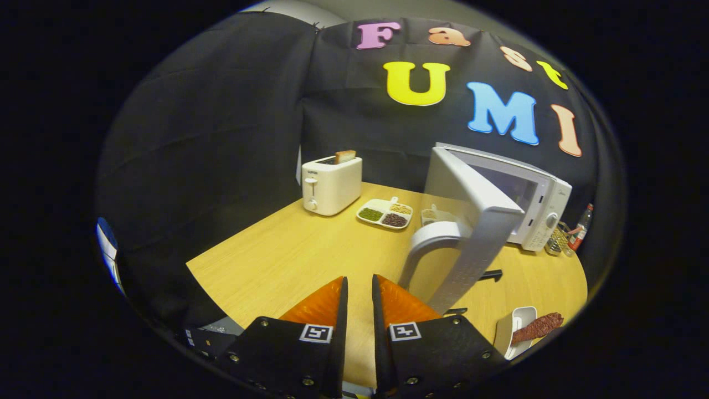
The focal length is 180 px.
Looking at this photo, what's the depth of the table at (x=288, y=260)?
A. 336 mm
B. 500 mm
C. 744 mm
A. 336 mm
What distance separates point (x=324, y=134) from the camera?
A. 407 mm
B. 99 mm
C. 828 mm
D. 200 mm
C. 828 mm
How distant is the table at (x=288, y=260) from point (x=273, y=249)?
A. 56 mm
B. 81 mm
A. 56 mm
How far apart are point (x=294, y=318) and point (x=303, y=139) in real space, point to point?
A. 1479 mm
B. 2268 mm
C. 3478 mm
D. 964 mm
D. 964 mm
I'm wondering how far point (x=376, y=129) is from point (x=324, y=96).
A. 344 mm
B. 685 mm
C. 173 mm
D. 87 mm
A. 344 mm
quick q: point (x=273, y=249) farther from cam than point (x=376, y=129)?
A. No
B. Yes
A. No
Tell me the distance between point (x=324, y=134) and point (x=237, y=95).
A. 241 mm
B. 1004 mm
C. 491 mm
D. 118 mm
C. 491 mm
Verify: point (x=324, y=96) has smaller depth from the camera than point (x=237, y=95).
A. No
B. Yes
A. No
